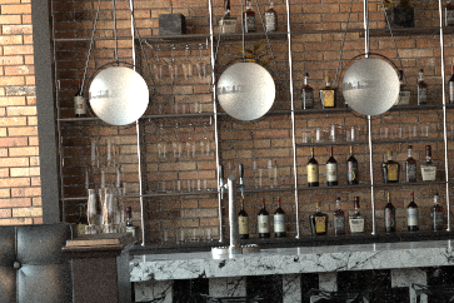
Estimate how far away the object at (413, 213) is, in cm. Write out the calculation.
Edge pixels: (412, 191), (412, 231)
Physical size ≈ 30.0 cm
Size in the image = 231 − 191 = 40 px
Focal length ≈ 1110 px
Depth = focal length × physical size / size in the image = 1110 × 30.0 / 40 = 832.5 cm
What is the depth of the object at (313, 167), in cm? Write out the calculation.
Edge pixels: (312, 148), (316, 186)
Physical size ≈ 29.0 cm
Size in the image = √((316 − 312)² + (186 − 148)²) = 38 px
Depth = focal length × physical size / size in the image = 1110 × 29.0 / 38 = 847.1 cm
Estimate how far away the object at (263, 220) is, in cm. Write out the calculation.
Edge pixels: (263, 198), (265, 238)
Physical size ≈ 30.1 cm
Size in the image = √((265 − 263)² + (238 − 198)²) = 40 px
Depth = focal length × physical size / size in the image = 1110 × 30.1 / 40 = 835.3 cm
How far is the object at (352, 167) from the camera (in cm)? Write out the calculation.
Edge pixels: (352, 153), (352, 185)
Physical size ≈ 24.5 cm
Size in the image = 185 − 153 = 32 px
Depth = focal length × physical size / size in the image = 1110 × 24.5 / 32 = 849.8 cm
